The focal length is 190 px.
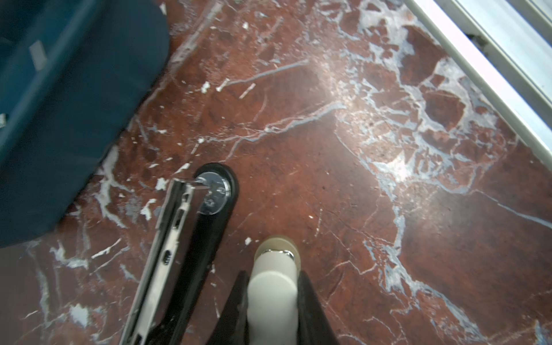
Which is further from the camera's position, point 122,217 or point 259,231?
point 122,217

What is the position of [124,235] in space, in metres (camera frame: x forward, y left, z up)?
(0.160, 0.124, -0.049)

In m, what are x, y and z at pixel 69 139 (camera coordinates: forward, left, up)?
(0.128, 0.137, 0.020)

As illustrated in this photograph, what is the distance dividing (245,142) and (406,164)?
11.2 centimetres

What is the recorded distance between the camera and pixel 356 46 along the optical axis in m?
0.138

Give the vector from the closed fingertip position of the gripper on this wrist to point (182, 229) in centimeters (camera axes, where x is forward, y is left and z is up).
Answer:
(2.3, 5.5, 1.8)

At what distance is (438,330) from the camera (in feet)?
0.387

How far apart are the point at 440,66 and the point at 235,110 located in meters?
0.143

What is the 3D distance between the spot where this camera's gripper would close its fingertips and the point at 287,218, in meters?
0.049

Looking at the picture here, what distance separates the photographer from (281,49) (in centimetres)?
14.8

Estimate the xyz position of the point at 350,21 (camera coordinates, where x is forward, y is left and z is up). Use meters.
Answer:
(0.140, -0.054, 0.101)

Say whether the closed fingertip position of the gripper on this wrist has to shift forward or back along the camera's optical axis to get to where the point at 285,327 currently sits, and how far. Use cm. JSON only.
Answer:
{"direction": "back", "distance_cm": 2.0}

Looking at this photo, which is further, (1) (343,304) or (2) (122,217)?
(2) (122,217)

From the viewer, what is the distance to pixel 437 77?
0.128 m

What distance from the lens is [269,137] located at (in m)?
0.145

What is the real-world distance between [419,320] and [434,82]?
143 mm

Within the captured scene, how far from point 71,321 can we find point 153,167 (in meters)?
0.142

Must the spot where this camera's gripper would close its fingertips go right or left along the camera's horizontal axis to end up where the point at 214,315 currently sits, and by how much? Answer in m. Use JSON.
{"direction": "left", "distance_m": 0.044}

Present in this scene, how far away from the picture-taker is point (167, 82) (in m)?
0.163

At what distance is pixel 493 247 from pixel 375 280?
0.071 meters

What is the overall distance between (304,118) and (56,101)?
147mm

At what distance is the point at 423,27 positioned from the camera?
0.131m

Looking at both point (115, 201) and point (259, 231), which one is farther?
point (115, 201)

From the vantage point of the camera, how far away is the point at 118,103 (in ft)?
0.470

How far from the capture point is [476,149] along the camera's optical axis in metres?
0.121
